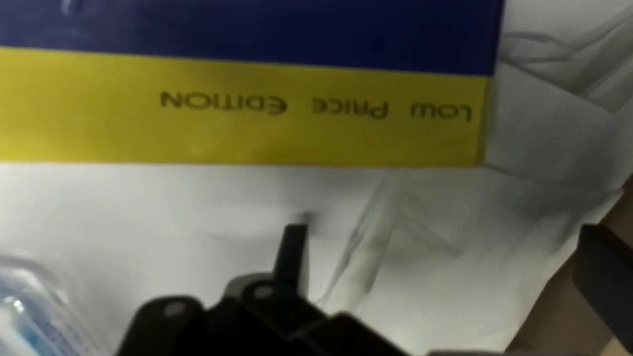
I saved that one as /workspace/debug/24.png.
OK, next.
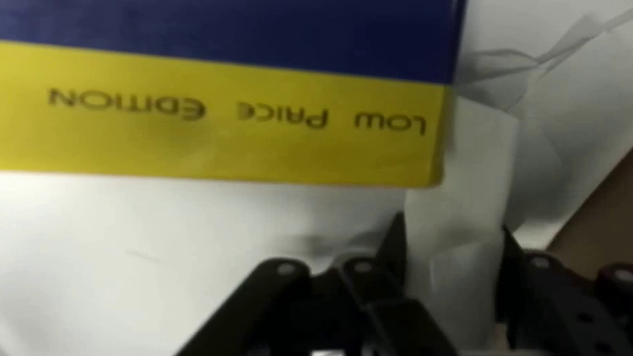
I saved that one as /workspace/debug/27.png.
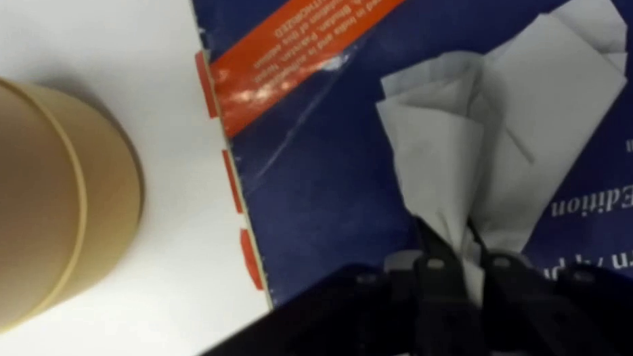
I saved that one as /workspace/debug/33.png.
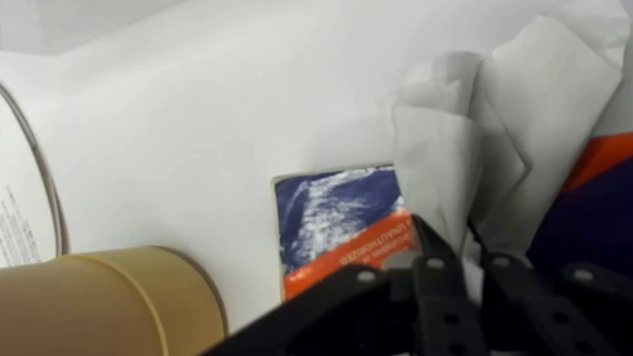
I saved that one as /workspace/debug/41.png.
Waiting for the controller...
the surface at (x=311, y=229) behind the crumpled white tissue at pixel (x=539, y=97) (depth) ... 2.9 cm
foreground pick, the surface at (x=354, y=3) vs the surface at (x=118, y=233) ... The surface at (x=354, y=3)
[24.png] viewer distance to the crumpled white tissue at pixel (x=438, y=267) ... 18.0 cm
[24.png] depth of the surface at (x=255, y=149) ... 12.2 cm
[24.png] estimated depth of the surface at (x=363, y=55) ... 12.0 cm
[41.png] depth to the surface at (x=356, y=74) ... 21.9 cm
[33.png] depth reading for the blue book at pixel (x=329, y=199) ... 17.7 cm
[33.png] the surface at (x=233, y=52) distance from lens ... 17.3 cm
